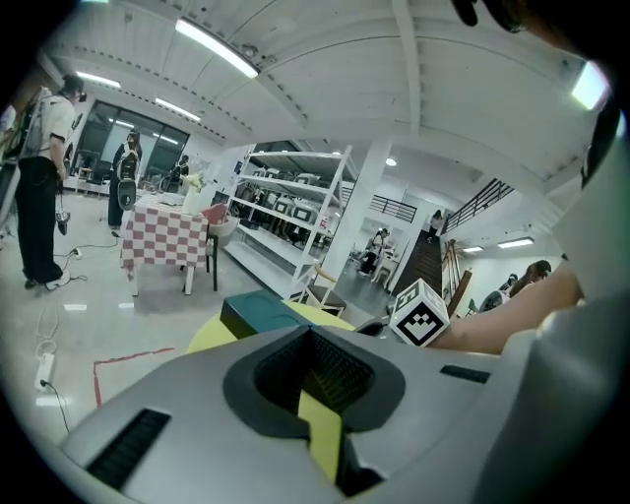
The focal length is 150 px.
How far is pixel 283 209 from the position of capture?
203.5 centimetres

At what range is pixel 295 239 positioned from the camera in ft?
12.040

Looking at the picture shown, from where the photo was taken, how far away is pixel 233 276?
6.457 feet

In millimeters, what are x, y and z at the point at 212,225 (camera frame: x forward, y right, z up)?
(1600, -1202, 321)

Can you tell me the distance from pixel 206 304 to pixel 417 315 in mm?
1639

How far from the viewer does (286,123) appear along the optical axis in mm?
2560

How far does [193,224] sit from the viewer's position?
1037 millimetres

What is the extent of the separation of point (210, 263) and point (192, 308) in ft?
3.568

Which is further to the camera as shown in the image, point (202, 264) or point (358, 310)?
point (358, 310)

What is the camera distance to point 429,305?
0.505 feet

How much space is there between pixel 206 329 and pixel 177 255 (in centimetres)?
115.8

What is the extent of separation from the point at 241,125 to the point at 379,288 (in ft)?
18.147

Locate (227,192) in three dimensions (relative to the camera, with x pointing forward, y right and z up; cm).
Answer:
(495.7, -313.4, 226.0)

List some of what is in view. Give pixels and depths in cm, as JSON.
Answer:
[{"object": "box", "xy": [259, 313], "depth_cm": 34.0}]

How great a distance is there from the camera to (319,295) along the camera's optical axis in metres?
1.491

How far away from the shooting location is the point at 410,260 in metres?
3.058

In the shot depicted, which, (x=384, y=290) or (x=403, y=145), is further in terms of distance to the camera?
(x=384, y=290)

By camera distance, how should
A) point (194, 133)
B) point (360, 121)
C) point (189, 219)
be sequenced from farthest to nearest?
1. point (194, 133)
2. point (360, 121)
3. point (189, 219)
